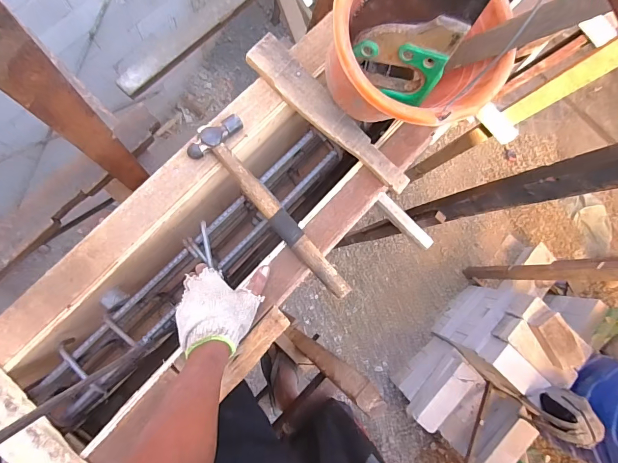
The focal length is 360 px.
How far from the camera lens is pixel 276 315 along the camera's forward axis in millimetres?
558

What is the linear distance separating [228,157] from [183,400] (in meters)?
0.342

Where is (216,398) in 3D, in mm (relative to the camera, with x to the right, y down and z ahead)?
(-110, 200, 432)

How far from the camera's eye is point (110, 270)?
1.774ft

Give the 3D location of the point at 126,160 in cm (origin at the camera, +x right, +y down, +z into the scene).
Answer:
(-34.0, -13.2, 67.7)

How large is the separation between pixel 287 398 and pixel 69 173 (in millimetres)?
871

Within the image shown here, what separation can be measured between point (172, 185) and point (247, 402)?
450mm

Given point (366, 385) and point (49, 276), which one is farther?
point (366, 385)

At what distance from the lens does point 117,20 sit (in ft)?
7.398

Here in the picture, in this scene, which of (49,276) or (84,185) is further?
(84,185)

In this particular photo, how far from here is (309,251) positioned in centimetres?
54.6

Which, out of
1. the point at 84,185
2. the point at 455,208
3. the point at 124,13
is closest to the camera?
the point at 84,185

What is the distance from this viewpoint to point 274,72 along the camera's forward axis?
586mm

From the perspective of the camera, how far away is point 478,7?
0.367m

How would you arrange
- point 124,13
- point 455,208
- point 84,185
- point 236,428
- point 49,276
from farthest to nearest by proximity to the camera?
point 124,13 > point 455,208 > point 84,185 > point 236,428 > point 49,276

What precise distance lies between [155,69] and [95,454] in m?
1.897

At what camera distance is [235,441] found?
58.7 cm

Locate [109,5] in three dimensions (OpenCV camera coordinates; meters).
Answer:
(-1.171, -1.325, 2.126)

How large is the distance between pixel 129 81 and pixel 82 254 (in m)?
1.632

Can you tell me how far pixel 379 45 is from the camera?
0.438m

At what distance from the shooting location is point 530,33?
0.476 meters

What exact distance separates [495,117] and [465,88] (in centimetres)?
105.9
